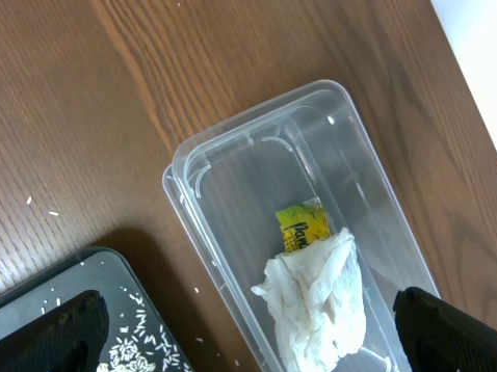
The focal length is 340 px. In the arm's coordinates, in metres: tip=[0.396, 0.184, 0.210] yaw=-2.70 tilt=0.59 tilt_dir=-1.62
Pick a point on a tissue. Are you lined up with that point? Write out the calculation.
Tissue: pixel (310, 290)
Where the gripper would land: (173, 238)
Error right in the picture ≈ 0.115 m
Error up in the picture ≈ -0.044 m
Picture right, in the arm's axes = (cos(yaw), sin(yaw)) = (cos(-2.70), sin(-2.70)) = (-0.904, -0.427)
Picture up, in the arm's axes = (-sin(yaw), cos(yaw)) = (0.427, -0.904)
Move = error right * picture right + error up * picture up = 0.115 * (-0.904, -0.427) + (-0.044) * (0.427, -0.904) = (-0.123, -0.009) m
Goal = tip + move = (0.396, 0.184) + (-0.123, -0.009) = (0.273, 0.175) m
Distance to move = sqrt((-0.123)^2 + (-0.009)^2) = 0.123 m
Lined up (within 0.02 m)? 0.123 >= 0.02, so no
